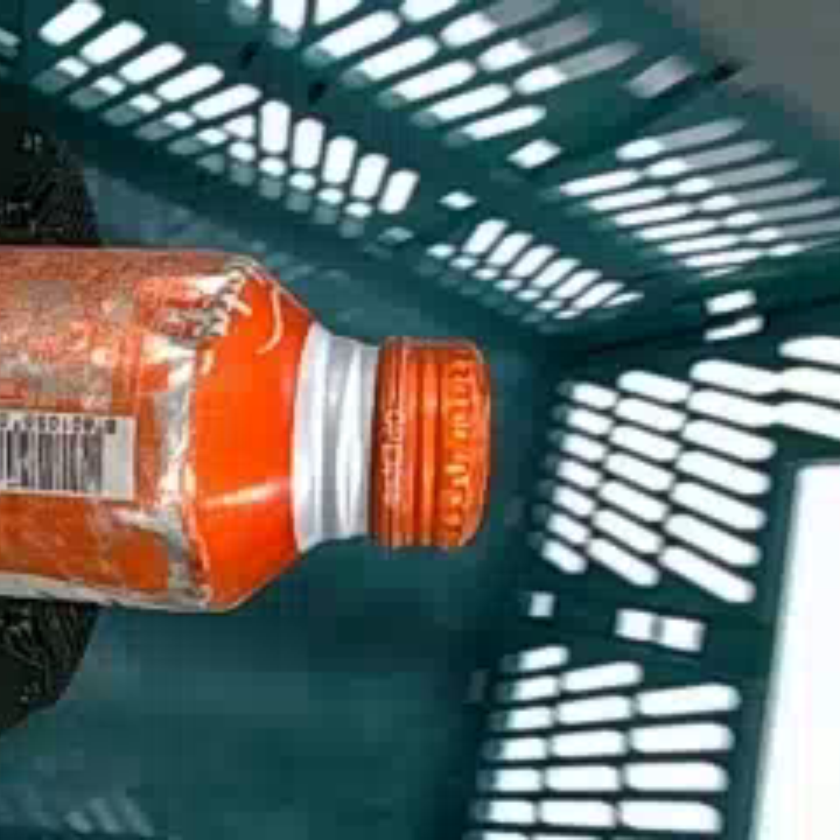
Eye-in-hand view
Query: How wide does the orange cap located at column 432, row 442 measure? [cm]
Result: Around 2.0 cm across.
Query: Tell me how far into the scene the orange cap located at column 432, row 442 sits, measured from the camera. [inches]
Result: Somewhere near 5.2 in.
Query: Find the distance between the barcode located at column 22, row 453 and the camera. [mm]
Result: Somewhere near 123 mm.
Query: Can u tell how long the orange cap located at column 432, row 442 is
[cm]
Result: It measures roughly 3.6 cm.
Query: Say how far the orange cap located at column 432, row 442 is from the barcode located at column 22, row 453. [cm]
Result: About 6.8 cm, straight-line.
